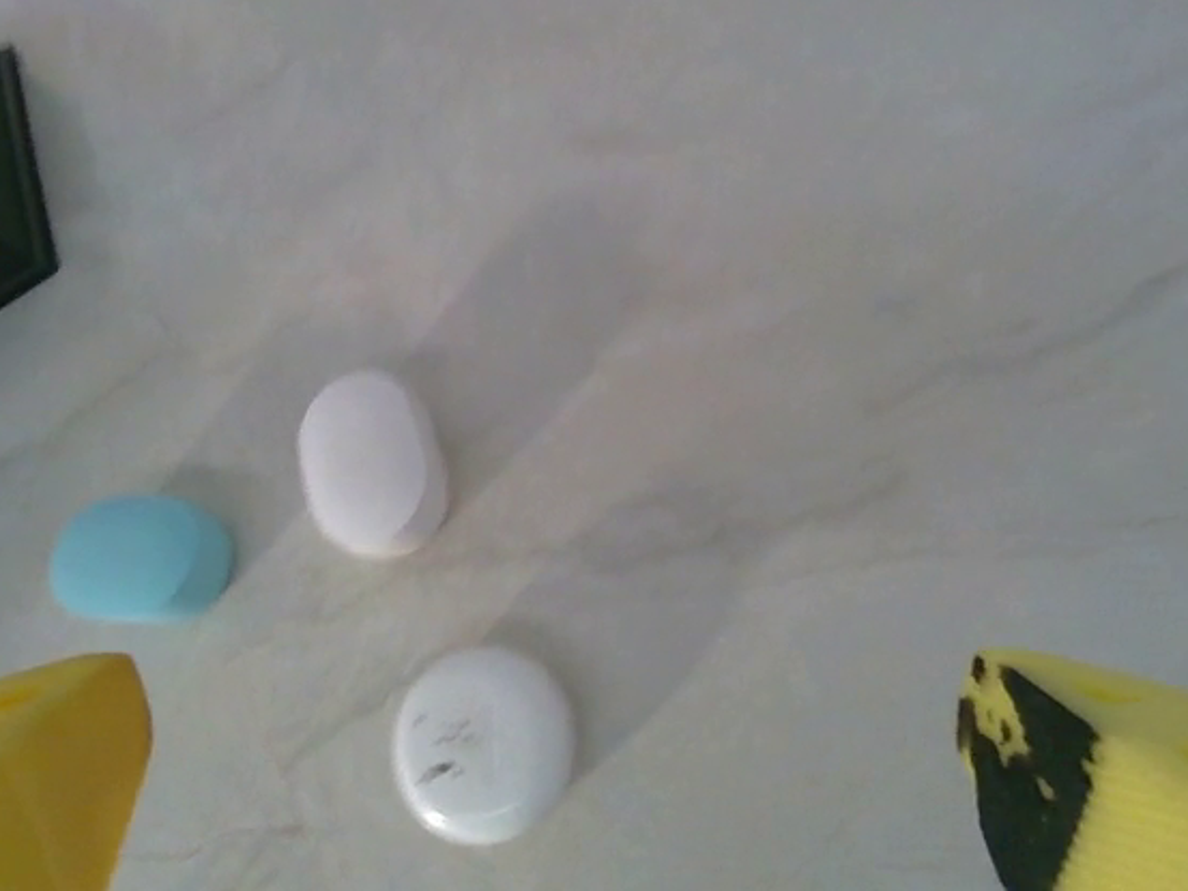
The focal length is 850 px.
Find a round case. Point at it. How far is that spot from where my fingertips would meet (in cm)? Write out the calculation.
Where the fingertips would meet: at (551, 696), depth ≈ 9.3 cm
Round case: at (484, 743), depth ≈ 22.8 cm
Forward = object depth − fingertip depth = 22.8 − 9.3 = 13.5 cm
Right of the fingertips ≈ -1.6 cm
Down from the fingertips ≈ 6.4 cm
Distance = √(forward² + right² + down²) = √(13.5² + (-1.6)² + 6.4²) = 15.0 cm
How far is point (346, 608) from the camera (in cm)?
26.9
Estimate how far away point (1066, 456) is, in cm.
22.0
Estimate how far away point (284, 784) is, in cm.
25.3
